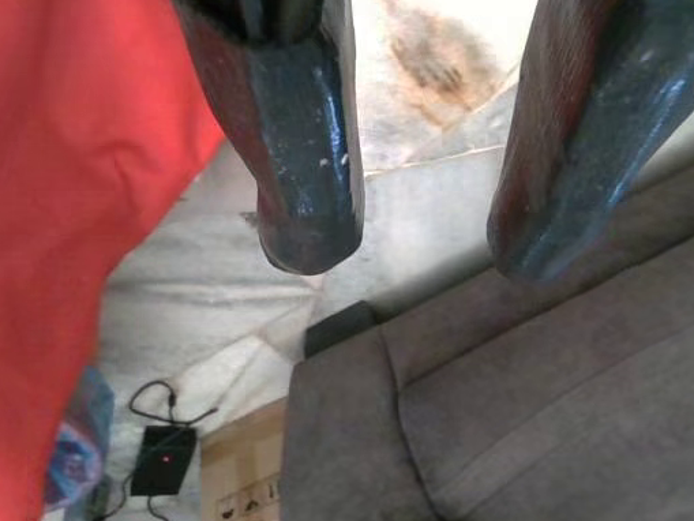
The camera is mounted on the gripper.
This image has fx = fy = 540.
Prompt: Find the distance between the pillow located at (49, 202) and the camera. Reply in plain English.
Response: I'd say 432 mm.

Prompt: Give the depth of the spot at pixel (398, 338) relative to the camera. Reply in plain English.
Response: About 845 mm from the camera.

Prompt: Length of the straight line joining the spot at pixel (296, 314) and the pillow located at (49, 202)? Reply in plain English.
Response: ~563 mm

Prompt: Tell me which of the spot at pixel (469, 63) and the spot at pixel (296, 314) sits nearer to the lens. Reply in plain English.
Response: The closer one is the spot at pixel (469, 63).

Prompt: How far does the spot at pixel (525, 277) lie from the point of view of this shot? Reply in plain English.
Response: It's 90 mm away.

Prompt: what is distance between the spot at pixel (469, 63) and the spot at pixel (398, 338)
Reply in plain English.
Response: I'd say 418 mm.

